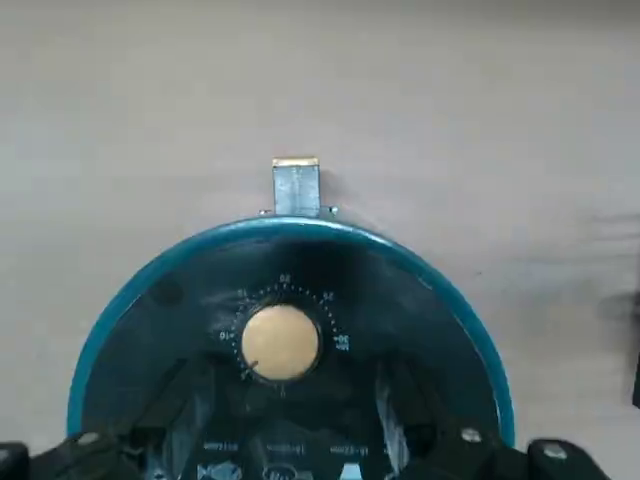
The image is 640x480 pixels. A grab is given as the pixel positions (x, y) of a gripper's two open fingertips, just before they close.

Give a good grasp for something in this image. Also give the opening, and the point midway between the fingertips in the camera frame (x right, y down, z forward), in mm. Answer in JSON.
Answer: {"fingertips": [[222, 304], [344, 357]], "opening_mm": 58, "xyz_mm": [-17, 38, 168]}

